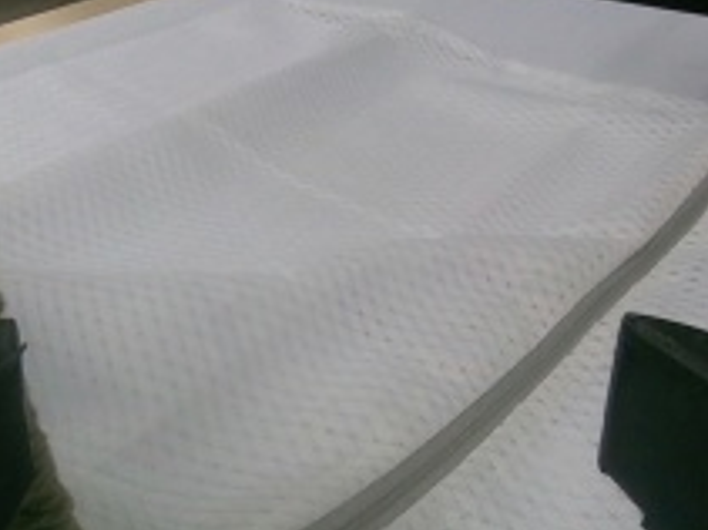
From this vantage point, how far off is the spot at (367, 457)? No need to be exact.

Maybe 21 cm.

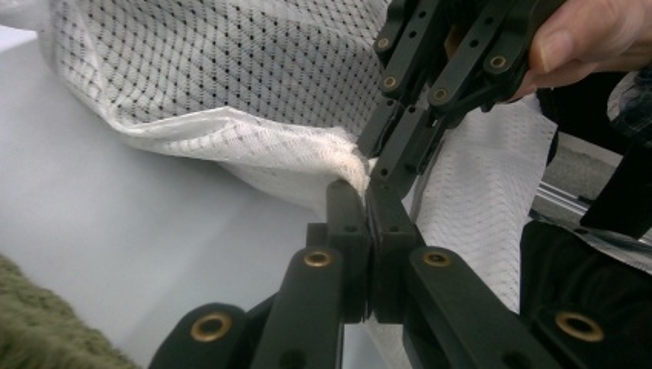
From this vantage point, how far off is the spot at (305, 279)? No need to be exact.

Maybe 7 cm.

